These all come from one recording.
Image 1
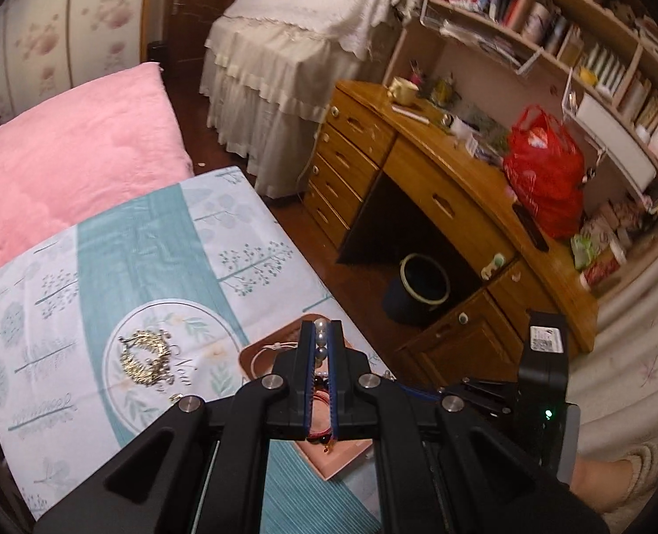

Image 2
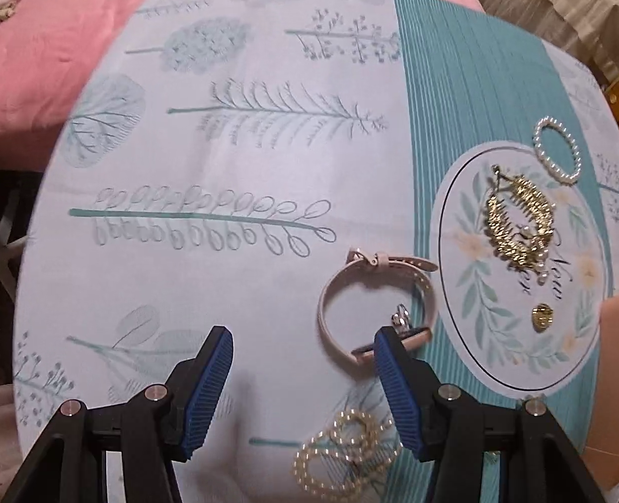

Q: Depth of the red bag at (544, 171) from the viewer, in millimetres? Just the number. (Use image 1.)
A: 546
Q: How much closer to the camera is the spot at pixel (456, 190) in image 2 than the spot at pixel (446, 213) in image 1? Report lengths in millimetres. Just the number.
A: 536
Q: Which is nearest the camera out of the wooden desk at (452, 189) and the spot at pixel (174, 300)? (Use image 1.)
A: spot at pixel (174, 300)
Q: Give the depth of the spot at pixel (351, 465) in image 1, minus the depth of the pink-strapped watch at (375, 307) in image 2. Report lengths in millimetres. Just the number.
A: 106
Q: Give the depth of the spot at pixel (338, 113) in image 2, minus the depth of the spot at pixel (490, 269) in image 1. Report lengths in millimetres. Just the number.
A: -462
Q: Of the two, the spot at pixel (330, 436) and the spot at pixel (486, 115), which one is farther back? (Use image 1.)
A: spot at pixel (486, 115)
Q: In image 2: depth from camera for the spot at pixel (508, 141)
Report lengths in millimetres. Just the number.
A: 214
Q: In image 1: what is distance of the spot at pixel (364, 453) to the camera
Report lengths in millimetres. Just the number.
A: 295
